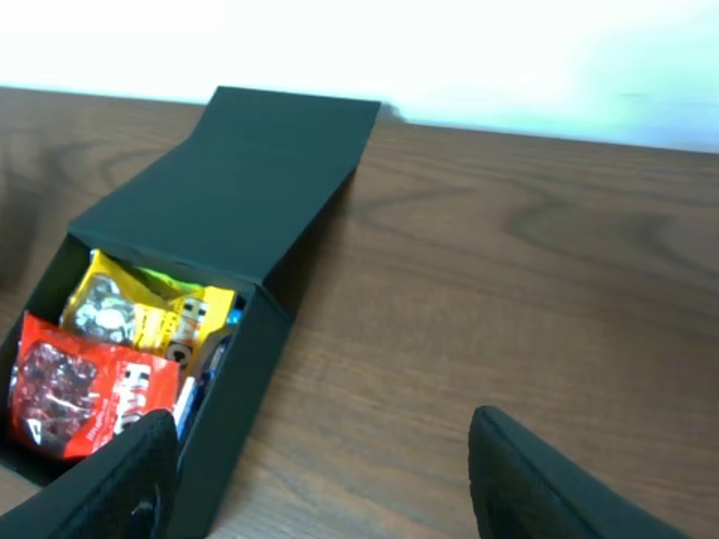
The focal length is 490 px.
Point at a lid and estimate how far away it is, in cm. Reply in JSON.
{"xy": [219, 207], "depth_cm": 42.5}
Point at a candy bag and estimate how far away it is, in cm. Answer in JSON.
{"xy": [89, 384], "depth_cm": 35.8}
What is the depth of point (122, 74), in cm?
61.6
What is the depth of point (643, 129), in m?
0.427
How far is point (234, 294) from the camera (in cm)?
38.5
